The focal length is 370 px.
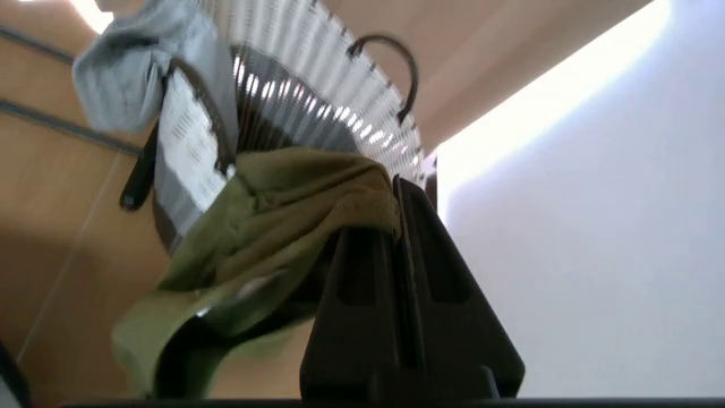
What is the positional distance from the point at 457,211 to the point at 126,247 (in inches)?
29.88

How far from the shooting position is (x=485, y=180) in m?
0.92

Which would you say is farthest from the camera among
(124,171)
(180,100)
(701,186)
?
(124,171)

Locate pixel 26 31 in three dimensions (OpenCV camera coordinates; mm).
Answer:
(-665, -345, 719)

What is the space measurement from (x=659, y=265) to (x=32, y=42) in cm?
119.6

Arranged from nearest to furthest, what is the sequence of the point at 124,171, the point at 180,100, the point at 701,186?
the point at 180,100 → the point at 701,186 → the point at 124,171

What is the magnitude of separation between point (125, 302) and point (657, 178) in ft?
3.12

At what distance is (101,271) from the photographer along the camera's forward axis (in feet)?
2.17

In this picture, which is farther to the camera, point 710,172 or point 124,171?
point 124,171

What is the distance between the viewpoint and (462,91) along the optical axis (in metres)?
0.98

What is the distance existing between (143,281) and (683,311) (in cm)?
89.1

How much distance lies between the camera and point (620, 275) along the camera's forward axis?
591 millimetres

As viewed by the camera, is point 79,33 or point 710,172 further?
point 79,33

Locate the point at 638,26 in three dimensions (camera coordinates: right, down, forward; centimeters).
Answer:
(53.2, -33.8, 68.5)

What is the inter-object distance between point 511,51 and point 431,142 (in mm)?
366

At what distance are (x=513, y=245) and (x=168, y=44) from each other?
2.377ft

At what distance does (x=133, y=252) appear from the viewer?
2.287 feet

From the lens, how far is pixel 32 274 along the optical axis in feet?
2.01

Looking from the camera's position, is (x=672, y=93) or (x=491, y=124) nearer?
(x=672, y=93)

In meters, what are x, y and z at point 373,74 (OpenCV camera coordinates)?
(0.022, -0.207, 0.581)

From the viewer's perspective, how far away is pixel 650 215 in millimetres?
580

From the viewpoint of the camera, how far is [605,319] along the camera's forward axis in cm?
59.0

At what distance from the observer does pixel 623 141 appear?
65.4 cm
